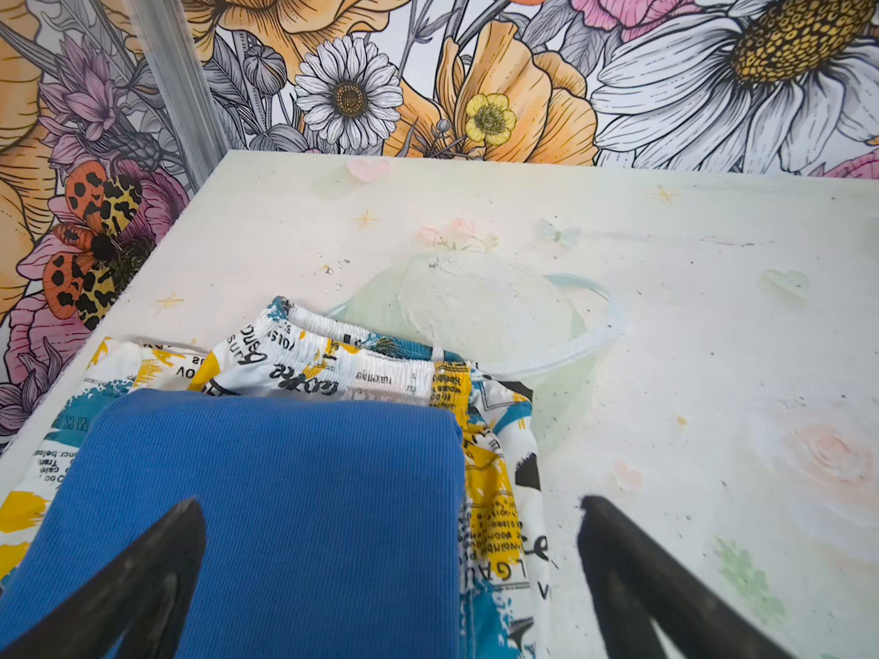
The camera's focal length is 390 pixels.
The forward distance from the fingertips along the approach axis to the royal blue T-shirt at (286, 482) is 2.4 inches.
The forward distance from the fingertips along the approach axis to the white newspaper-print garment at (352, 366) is 5.5 inches.
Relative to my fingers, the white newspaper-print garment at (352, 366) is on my left.
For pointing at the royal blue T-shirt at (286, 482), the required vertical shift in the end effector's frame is down.
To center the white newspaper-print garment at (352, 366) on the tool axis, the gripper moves 0.9 inches to the left and 2.1 inches down.
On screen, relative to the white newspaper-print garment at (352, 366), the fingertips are lower.
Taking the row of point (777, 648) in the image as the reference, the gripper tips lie above it.
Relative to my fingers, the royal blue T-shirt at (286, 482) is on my left.
